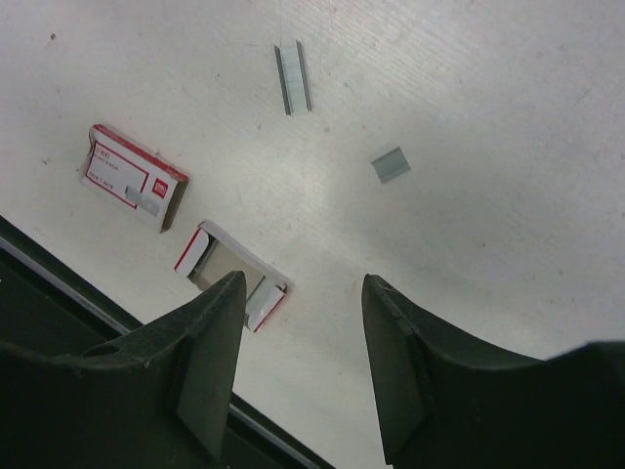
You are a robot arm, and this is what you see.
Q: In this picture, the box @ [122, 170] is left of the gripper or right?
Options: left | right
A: left
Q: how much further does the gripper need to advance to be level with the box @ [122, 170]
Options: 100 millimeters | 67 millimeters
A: 100 millimeters
